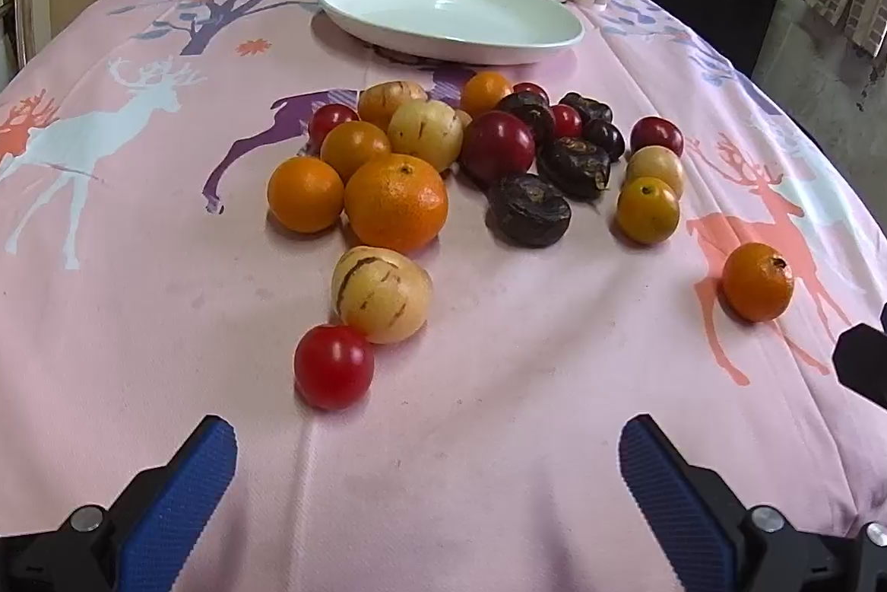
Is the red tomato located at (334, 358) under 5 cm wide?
yes
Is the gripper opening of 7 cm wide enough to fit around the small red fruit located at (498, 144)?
yes
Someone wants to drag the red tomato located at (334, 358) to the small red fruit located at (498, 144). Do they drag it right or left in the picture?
right
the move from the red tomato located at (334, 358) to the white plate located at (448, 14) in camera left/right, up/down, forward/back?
right 5.4 cm / up 30.9 cm / forward 26.9 cm
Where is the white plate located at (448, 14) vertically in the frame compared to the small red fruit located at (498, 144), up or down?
up
